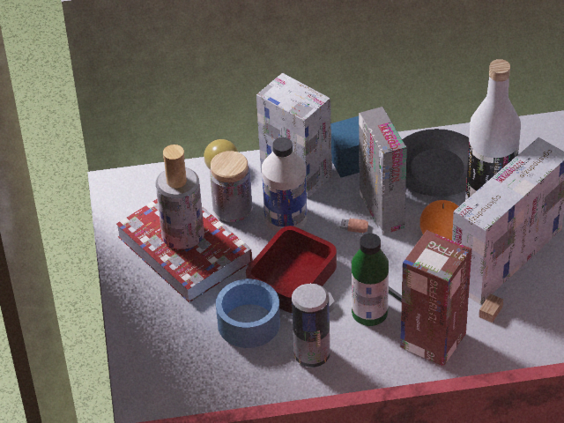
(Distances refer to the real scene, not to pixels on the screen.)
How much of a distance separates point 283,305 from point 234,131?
0.710 metres

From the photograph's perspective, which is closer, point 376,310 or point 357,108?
point 376,310

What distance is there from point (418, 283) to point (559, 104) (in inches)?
39.42

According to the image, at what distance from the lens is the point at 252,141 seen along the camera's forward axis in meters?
3.319

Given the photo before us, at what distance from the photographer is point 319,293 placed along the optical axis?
2505mm

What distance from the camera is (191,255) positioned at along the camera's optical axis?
2703mm

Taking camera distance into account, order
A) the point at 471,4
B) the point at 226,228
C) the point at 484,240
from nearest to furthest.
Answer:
the point at 484,240, the point at 226,228, the point at 471,4

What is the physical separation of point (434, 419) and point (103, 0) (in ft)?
3.621

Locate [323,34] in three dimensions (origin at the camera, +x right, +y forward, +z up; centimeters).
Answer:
(7.5, 315.5, 31.6)

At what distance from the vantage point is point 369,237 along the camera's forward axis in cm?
254.2

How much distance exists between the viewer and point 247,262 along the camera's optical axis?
2.725m

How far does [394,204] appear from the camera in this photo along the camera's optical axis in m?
2.720

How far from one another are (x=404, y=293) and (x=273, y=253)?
285 mm

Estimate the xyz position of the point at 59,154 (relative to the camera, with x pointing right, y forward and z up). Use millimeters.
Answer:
(-516, 4095, 132)

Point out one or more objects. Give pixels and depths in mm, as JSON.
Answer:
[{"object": "plate", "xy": [436, 162], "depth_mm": 2860}, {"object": "jar", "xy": [231, 186], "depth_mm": 2724}]

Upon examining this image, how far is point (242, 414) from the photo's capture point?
2.216m

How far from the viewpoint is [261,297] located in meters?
2.652

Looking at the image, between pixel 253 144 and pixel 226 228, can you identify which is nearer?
pixel 226 228
